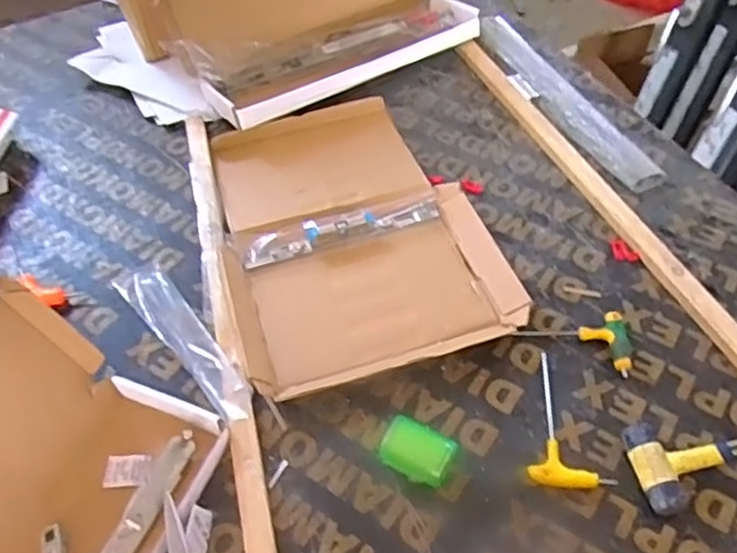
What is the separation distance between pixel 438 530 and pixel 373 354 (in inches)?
7.56

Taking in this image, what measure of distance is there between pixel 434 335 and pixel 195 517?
297mm

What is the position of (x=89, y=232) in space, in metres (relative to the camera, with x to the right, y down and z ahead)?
(-0.352, -0.056, 0.861)

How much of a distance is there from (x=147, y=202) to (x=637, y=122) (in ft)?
2.229

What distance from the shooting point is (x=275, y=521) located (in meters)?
0.611

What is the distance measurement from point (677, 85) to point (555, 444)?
1283mm

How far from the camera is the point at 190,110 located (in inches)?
39.20

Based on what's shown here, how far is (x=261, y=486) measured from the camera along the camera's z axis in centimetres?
61.2

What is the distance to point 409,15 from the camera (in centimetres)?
111.3

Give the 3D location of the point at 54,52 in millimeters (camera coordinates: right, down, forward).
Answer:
(-524, -373, 1138)

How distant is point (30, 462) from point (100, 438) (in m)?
0.063

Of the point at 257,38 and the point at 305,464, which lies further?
the point at 257,38

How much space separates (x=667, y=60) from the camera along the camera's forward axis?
1.591m

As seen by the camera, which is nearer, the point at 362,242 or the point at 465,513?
the point at 465,513

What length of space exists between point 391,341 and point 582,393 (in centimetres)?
20.1

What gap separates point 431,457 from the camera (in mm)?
611

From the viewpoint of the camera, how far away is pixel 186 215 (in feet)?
2.860

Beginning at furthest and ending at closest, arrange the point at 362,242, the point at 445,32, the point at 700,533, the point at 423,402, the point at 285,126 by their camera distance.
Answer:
1. the point at 445,32
2. the point at 285,126
3. the point at 362,242
4. the point at 423,402
5. the point at 700,533

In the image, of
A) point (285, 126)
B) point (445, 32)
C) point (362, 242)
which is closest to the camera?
point (362, 242)

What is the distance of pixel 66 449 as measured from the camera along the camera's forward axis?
2.136 feet

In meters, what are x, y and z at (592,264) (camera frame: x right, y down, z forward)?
(0.260, -0.014, 0.794)

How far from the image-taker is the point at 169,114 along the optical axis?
100.0cm
